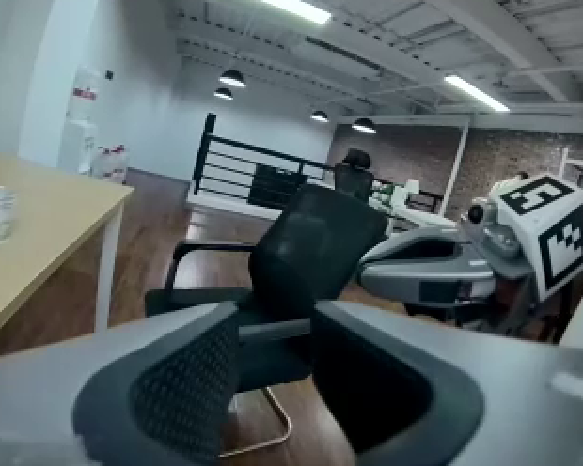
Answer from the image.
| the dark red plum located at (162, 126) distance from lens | no dark red plum visible |
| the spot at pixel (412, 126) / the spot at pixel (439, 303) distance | 5.04 m |
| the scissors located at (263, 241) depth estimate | can't see any scissors |
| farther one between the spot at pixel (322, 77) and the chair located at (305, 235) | the spot at pixel (322, 77) |
